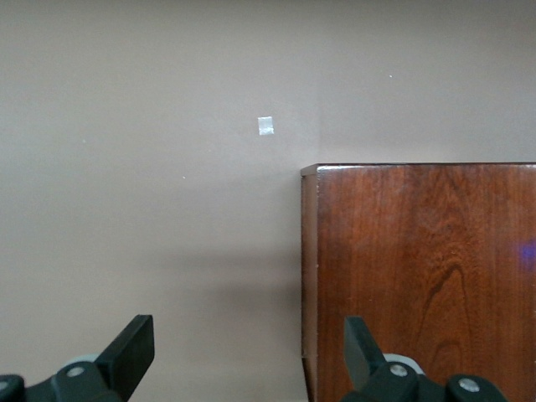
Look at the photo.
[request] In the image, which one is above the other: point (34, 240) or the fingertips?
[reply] point (34, 240)
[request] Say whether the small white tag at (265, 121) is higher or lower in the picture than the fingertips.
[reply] higher
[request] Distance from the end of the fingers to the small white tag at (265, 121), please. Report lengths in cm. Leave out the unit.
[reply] 43.9
